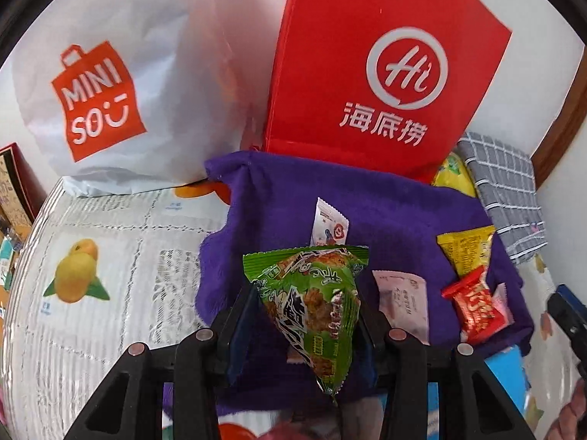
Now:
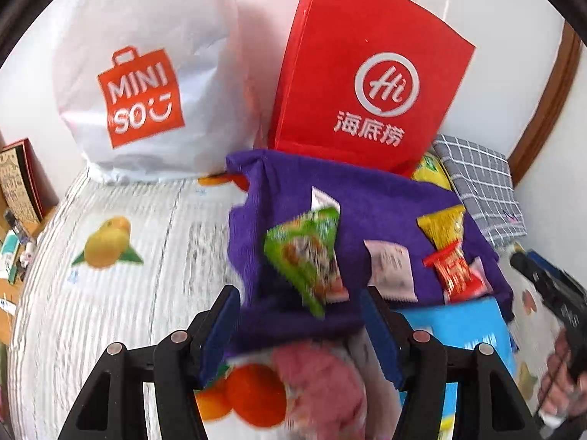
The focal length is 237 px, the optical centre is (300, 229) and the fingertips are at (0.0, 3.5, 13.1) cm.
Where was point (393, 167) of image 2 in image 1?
[412, 171]
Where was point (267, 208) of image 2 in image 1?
[253, 222]
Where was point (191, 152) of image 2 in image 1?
[160, 160]
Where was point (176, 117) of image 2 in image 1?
[135, 120]
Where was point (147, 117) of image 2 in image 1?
[104, 124]
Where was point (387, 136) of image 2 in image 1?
[405, 133]
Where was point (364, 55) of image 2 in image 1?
[377, 30]
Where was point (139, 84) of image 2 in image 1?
[92, 86]
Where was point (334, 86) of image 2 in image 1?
[338, 71]
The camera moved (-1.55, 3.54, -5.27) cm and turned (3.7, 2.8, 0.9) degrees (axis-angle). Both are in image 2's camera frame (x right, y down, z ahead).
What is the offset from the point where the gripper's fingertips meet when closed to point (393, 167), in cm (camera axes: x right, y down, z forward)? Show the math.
Same point in image 1: (412, 171)
Lens distortion: significant, but it mostly cancels in the depth
Without the rotation = (412, 171) rotated by (-3.7, -2.8, -0.9) degrees = (396, 186)
Shift in y = 186 − 167 = 19 px
Pixels from centre = 186 − 229 = -43 px
Depth = (focal length × move down − pixels from centre × move ahead) ÷ shift = (237 × 3.54 − (-43) × (-5.27)) ÷ 19 = (838.98 − 226.61) ÷ 19 = 612.37 ÷ 19 = 32.2 cm
Right of the camera ≈ 13.8 cm
Down from the camera ≈ -9.1 cm
From the fingertips = (right, down, depth) − fingertips = (13.8, -9.1, 32.2) − (0.0, 3.5, 13.1) = (13.8, -12.6, 19.1) cm
Is that point where the fingertips would close? no
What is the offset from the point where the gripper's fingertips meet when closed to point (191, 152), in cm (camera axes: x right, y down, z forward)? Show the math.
Same point in image 1: (160, 160)
Lens distortion: too large to triangulate
Depth by eye ≈ 22.6 cm
Right of the camera ≈ -11.8 cm
Down from the camera ≈ -8.3 cm
From the fingertips = (right, down, depth) − fingertips = (-11.8, -8.3, 22.6) − (0.0, 3.5, 13.1) = (-11.8, -11.8, 9.5) cm
Is that point where the fingertips would close? no
